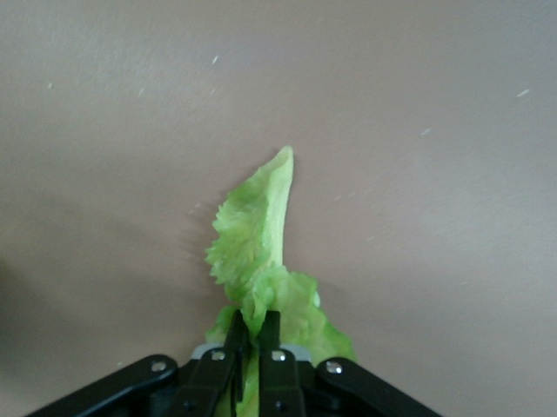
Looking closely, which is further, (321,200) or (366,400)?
(321,200)

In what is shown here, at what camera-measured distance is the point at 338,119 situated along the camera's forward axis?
6.79 inches

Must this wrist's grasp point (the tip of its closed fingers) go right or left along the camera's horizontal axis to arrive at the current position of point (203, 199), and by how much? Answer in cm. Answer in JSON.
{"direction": "left", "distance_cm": 2.9}

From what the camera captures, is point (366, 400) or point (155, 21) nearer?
point (366, 400)

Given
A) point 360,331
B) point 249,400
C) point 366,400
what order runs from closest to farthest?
point 366,400 < point 249,400 < point 360,331

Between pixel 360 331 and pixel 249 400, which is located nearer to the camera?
pixel 249 400

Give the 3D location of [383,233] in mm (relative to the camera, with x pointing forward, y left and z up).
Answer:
(177, -54, -12)

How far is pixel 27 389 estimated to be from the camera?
0.17m

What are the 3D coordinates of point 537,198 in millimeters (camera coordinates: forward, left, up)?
(180, -138, 6)

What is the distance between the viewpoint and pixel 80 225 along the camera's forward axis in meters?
0.17

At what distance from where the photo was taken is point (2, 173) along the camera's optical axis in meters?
0.17

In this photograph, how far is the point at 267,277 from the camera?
165 mm

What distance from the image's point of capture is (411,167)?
0.18 metres

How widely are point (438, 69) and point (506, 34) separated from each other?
0.04m

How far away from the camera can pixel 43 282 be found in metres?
0.17

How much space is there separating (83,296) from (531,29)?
27.0cm

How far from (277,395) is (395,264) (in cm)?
11.0

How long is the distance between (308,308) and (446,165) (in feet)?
0.34

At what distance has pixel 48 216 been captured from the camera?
0.17m

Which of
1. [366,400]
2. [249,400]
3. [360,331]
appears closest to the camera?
[366,400]

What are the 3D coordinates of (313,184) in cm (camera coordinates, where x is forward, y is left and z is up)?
(17.4, -1.7, 1.3)

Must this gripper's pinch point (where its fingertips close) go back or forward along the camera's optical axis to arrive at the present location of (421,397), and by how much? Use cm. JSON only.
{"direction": "forward", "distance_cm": 2.1}

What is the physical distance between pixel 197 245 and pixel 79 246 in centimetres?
6.1

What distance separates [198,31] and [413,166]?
0.423 feet

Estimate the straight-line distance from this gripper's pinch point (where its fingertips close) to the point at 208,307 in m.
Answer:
0.03

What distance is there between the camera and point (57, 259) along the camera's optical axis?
0.17 metres

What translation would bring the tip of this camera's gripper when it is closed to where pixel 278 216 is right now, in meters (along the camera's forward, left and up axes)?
(0.007, -0.009, 0.056)
